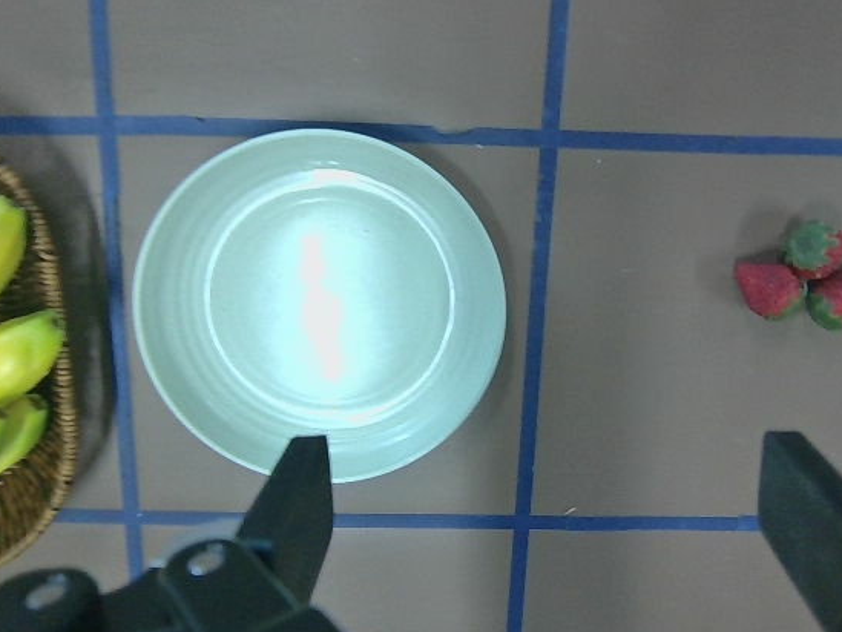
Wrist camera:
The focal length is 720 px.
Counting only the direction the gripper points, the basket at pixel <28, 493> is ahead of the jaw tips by 21.7cm.
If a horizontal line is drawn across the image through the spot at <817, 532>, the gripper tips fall above it.
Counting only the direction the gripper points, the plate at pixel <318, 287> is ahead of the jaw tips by 24.1cm.
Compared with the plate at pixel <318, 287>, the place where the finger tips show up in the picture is lower.
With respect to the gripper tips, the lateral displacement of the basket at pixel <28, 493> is 27.9cm left.
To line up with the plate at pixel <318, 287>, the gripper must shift left.
